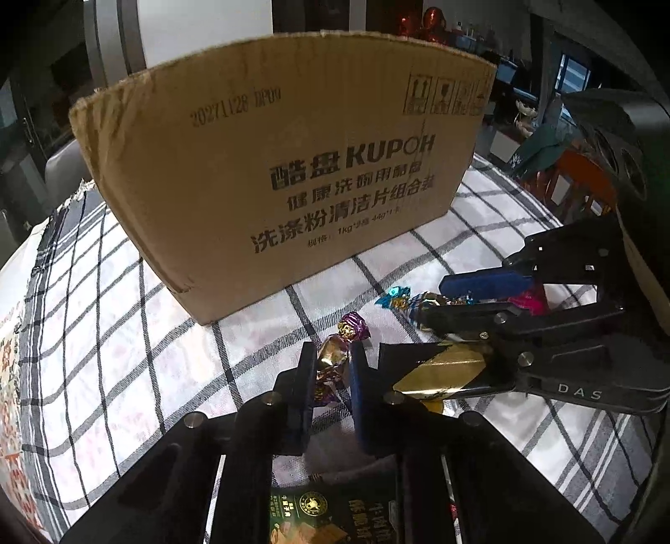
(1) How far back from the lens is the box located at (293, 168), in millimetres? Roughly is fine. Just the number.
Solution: 104
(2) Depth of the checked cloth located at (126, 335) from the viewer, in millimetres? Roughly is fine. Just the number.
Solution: 153
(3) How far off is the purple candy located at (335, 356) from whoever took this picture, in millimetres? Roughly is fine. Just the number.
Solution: 125
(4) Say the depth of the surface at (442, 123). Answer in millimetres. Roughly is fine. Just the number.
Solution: 123
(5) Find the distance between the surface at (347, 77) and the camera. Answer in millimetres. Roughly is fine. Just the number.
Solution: 78
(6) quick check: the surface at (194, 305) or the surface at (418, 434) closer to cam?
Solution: surface at (418, 434)
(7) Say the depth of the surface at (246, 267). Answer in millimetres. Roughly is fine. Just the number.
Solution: 137
